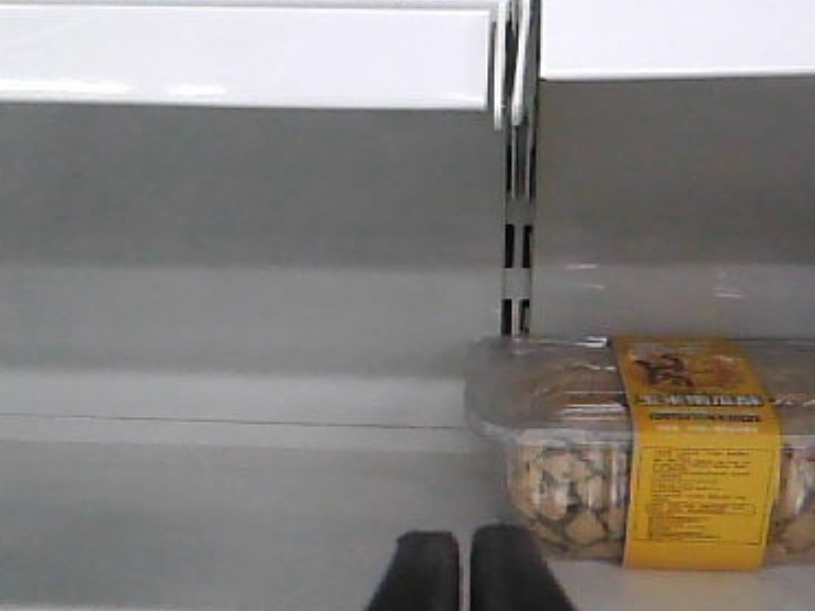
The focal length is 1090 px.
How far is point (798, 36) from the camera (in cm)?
29.2
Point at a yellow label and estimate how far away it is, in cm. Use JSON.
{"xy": [706, 467], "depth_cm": 54.7}
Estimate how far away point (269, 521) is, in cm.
64.4
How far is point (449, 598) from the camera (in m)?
0.098
